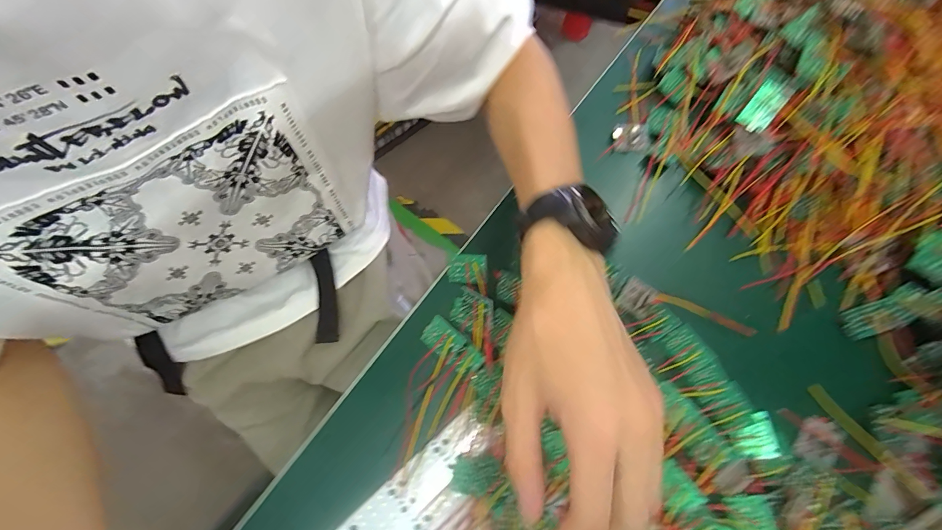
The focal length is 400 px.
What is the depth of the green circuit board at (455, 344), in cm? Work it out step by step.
Edge pixels: (426, 325), (479, 368)
Actual size ≈ 5.7 cm
Size in the image = √((479 - 426)² + (368 - 325)²) = 68 px
Depth = focal length × actual size / size in the image = 400 × 5.7 / 68 = 33.5 cm
